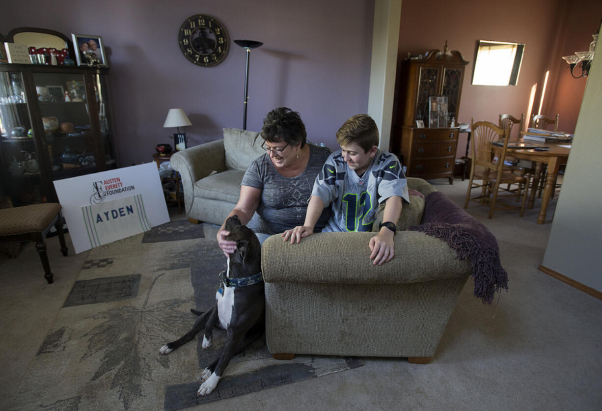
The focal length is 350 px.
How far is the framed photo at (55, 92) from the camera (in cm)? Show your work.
Edges: (48, 90), (64, 90)
Real size ≈ 14.0 cm
Size in pixels = 64 - 48 = 16 px
Distance from the camera = focal length * real size / size in pixels = 350 * 14.0 / 16 = 306.2 cm
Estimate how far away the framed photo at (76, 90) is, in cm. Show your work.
Edges: (75, 80), (75, 102)
Real size ≈ 19.3 cm
Size in pixels = 102 - 80 = 22 px
Distance from the camera = focal length * real size / size in pixels = 350 * 19.3 / 22 = 307.0 cm
